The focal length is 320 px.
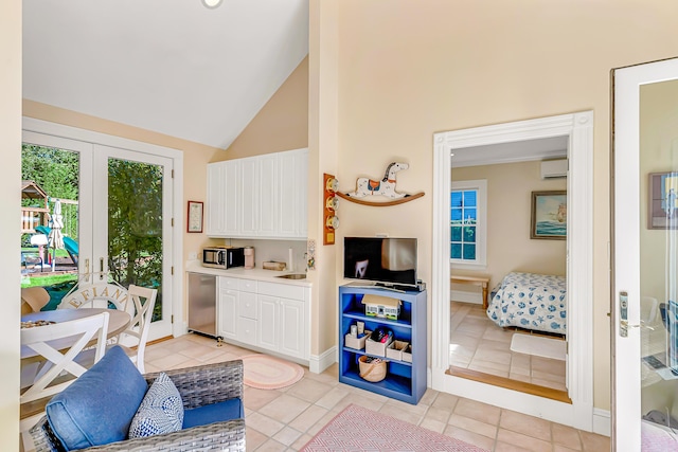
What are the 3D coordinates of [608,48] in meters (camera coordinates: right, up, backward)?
(1.85, 1.22, -2.19)

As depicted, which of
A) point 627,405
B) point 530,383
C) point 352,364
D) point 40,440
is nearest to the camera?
point 40,440

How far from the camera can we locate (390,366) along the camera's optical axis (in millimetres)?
2971

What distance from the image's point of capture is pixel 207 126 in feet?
13.6

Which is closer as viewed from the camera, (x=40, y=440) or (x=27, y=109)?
(x=40, y=440)

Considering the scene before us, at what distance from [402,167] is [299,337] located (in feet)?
6.36

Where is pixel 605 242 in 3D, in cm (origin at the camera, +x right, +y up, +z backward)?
(183, -12, -220)

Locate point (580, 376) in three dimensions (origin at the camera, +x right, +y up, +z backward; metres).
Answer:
(1.70, -1.06, -2.26)

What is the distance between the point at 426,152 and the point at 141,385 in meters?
2.60

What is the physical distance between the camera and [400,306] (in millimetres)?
2852

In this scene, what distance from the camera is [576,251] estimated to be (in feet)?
7.44

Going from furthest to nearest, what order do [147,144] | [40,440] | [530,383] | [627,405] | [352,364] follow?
1. [147,144]
2. [352,364]
3. [530,383]
4. [627,405]
5. [40,440]

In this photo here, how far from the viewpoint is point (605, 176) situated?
7.18ft

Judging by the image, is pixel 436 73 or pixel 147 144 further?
pixel 147 144

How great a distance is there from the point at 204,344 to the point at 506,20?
4.41 m

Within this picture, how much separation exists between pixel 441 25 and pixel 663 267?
2.41m

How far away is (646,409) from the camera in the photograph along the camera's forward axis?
169 cm

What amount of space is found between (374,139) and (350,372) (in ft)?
7.39

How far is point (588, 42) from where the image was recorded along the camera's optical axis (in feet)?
7.38

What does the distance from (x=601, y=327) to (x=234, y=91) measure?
13.8 feet

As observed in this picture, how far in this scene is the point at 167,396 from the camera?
1503 millimetres

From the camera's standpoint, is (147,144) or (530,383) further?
(147,144)

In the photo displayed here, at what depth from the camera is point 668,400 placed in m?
1.69
